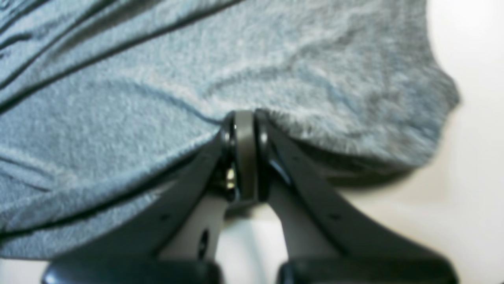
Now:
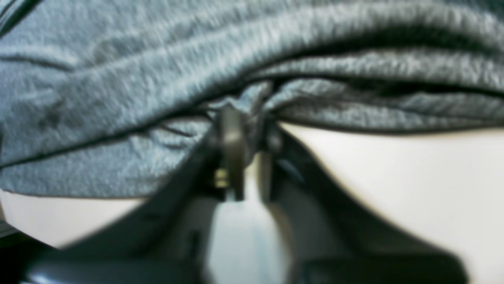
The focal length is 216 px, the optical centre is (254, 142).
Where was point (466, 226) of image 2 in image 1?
[263, 232]
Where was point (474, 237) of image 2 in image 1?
[267, 236]
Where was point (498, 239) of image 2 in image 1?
[276, 236]
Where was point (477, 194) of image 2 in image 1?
[264, 215]
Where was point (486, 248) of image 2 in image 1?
[273, 241]
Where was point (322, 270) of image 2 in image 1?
on the gripper
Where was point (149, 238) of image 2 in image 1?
on the gripper
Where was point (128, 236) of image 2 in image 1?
on the gripper
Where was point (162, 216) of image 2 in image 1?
on the gripper
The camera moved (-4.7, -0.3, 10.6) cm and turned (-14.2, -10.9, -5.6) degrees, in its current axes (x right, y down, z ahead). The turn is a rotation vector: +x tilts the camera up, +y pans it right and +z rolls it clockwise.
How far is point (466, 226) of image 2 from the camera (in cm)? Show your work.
Match in image 1: (263, 232)
Lens distortion: small
Corrected for the turn = (263, 232) rotated by (14.2, 10.9, 5.6) degrees = (297, 178)
Disparity in x = 297 − 466 = -169 px
Pixels from centre = 297 − 254 = 43 px
Depth = (focal length × move right − pixels from centre × move ahead) / disparity = (216 × (-4.7) − 43 × 10.6) / (-169) = (-1015.2 − 455.8) / (-169) = -1471 / (-169) = 8.7 cm
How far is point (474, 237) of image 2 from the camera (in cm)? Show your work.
Match in image 1: (267, 236)
Lens distortion: too large to triangulate
Depth ≈ 8.4 cm
